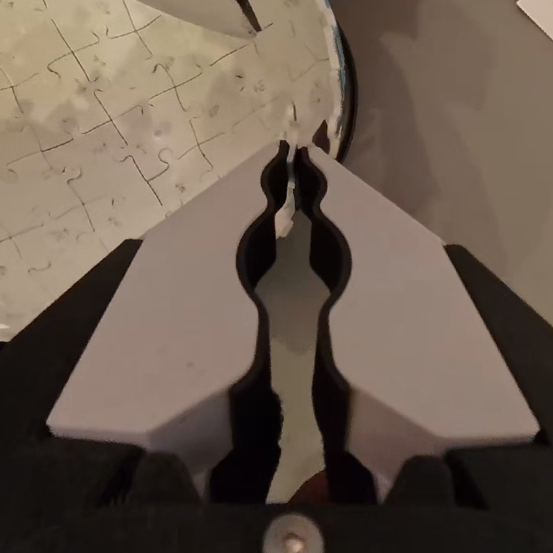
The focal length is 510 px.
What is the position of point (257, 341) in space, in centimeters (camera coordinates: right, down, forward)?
(-0.3, 0.9, 7.9)

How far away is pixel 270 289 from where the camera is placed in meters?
0.206

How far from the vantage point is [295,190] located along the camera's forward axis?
0.132 metres

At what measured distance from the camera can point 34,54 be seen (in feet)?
0.556

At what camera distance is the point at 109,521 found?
0.056 m

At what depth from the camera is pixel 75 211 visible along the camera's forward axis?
182 millimetres

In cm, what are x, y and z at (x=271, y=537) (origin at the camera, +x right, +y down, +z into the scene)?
(0.0, 2.5, 5.6)

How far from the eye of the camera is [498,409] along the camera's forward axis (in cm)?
7.0

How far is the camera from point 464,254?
0.304ft

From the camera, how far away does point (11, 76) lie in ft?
0.555

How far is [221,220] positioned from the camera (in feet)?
0.330
